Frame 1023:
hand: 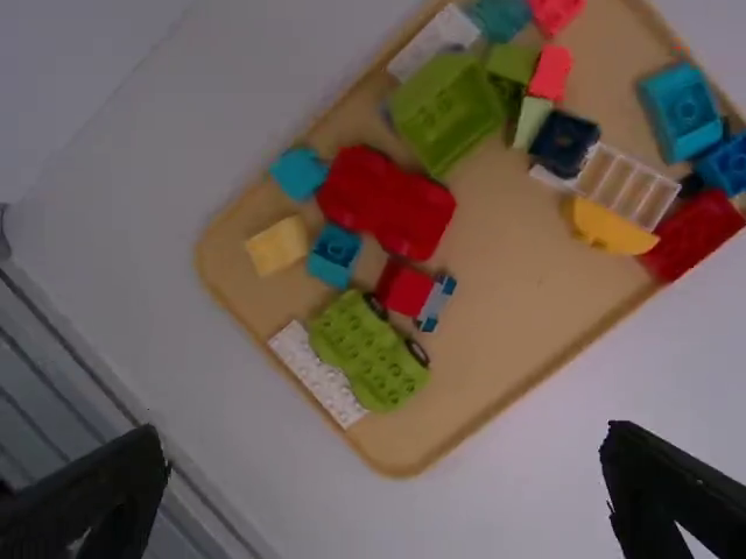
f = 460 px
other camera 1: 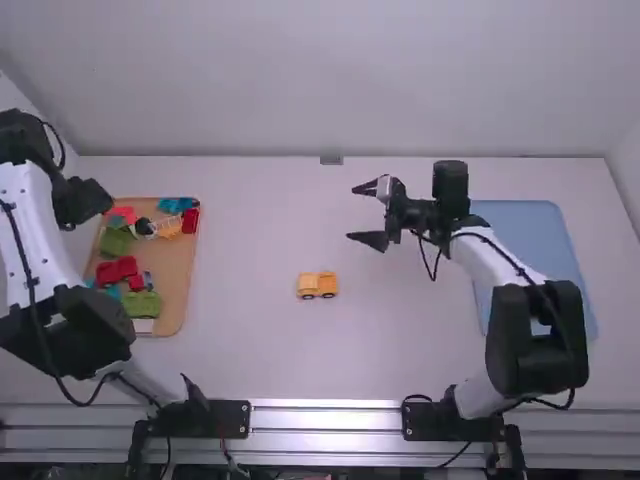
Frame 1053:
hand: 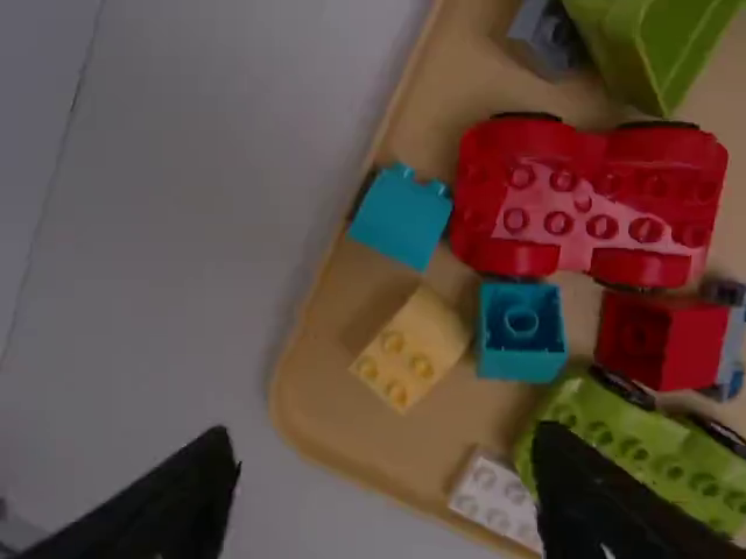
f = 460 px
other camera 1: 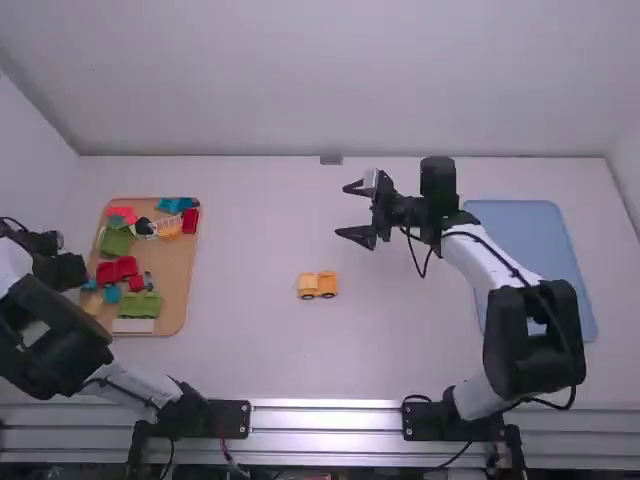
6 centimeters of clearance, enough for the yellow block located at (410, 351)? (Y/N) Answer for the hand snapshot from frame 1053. Y.
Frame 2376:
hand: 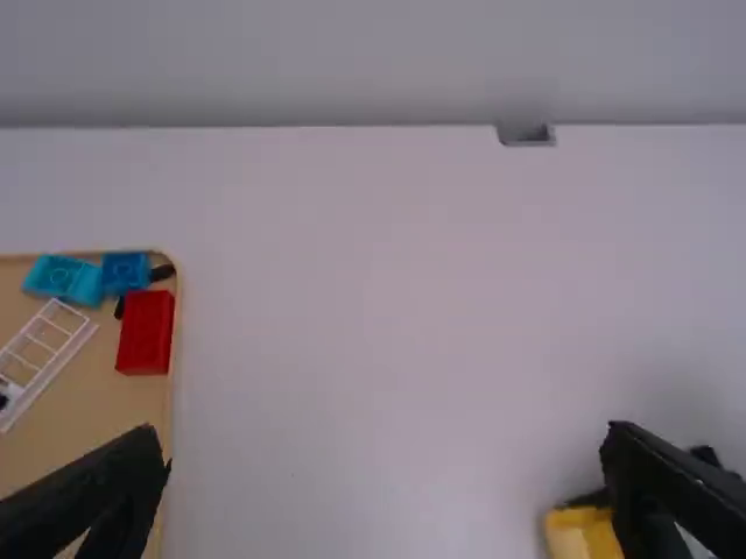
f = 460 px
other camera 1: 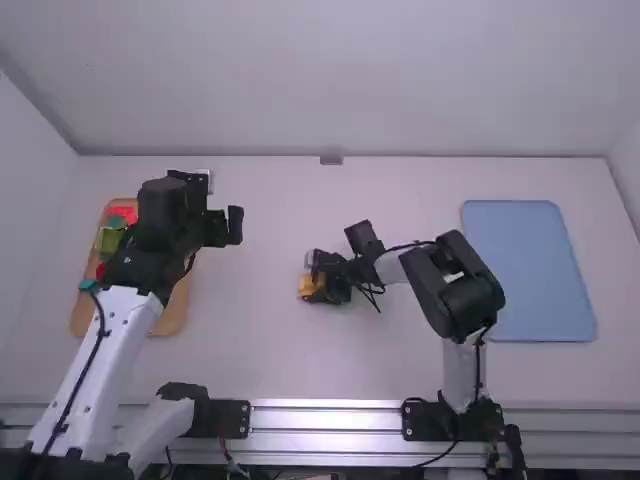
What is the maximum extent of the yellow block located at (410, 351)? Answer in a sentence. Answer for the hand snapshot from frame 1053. Along its longest axis, the yellow block located at (410, 351) measures 4.9 centimeters.
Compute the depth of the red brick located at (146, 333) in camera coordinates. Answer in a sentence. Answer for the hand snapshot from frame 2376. The red brick located at (146, 333) is at a depth of 35.3 centimeters.
